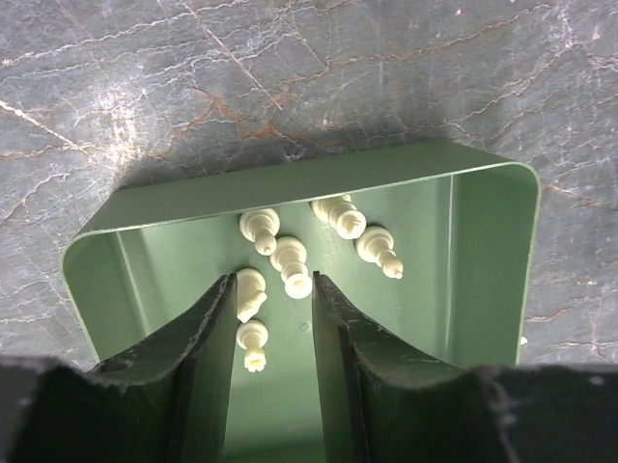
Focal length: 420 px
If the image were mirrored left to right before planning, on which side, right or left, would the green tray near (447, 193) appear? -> left
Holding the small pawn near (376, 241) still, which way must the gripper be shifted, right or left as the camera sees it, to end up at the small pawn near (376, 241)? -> right
